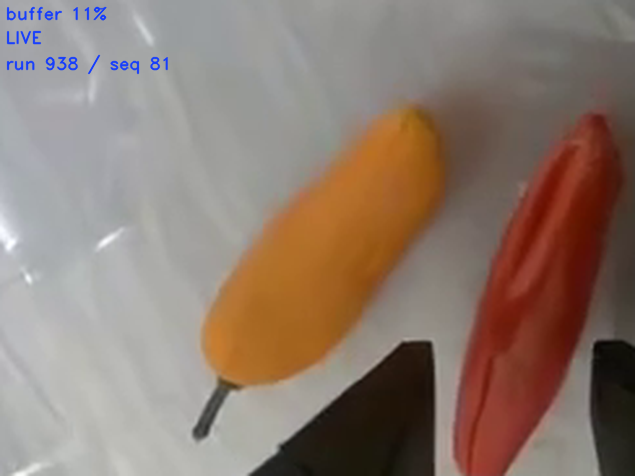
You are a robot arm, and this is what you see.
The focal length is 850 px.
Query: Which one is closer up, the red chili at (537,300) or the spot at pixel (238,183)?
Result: the red chili at (537,300)
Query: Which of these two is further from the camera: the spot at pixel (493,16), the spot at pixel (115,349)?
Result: the spot at pixel (115,349)
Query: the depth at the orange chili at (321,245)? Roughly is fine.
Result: 0.11 m
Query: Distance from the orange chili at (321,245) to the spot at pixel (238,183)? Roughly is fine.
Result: 0.02 m
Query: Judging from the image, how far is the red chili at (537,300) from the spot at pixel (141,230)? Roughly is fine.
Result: 0.07 m
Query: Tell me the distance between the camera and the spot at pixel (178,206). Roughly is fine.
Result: 0.14 m
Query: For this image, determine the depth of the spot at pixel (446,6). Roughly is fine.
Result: 0.10 m
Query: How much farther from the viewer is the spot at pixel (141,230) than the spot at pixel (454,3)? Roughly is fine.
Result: 0.04 m
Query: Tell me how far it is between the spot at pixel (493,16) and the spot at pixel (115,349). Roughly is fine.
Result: 0.09 m
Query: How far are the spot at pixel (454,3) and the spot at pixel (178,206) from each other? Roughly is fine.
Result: 0.06 m
